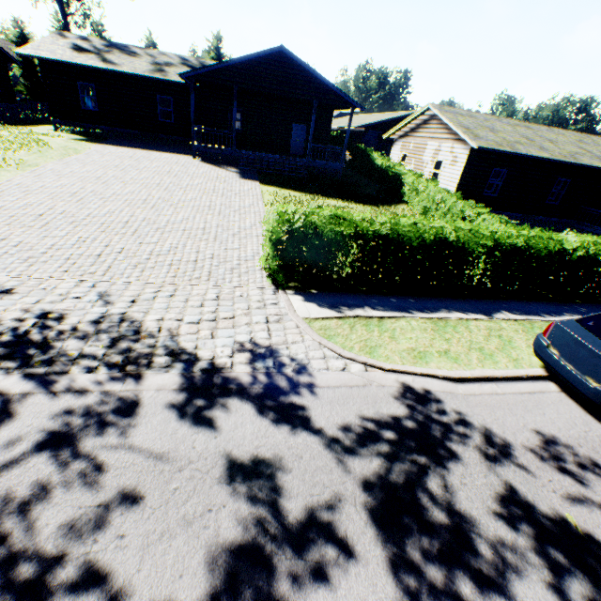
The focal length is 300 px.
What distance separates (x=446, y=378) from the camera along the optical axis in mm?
5812

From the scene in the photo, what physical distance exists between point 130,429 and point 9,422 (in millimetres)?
1501

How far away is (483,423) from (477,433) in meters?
0.33

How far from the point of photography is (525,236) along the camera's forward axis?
9297mm

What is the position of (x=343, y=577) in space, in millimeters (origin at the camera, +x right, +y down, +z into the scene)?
(422, 2738, 2965)

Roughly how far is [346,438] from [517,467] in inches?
99.3

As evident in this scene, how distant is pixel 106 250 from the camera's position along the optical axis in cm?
848

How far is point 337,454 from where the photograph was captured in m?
4.11

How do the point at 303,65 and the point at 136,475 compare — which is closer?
the point at 136,475

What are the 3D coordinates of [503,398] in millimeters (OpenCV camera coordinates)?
(3798, 1833, 5613)

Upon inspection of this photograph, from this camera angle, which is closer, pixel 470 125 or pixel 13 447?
pixel 13 447

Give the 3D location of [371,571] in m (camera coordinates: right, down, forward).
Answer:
(0.72, 2.74, 3.04)

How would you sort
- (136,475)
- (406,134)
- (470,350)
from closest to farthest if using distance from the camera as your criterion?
(136,475)
(470,350)
(406,134)

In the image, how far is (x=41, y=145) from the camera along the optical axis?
1602 centimetres

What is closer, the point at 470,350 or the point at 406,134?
the point at 470,350

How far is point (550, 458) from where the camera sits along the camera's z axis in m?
4.57

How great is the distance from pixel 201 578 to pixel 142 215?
11.0 m

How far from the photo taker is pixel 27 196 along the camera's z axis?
35.1ft

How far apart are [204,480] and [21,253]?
806 cm

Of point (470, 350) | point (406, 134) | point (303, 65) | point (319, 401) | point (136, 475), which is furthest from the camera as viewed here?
point (406, 134)

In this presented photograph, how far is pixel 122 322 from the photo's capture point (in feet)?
19.2

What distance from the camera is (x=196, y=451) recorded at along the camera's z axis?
3.87 m

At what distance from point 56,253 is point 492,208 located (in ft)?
75.2
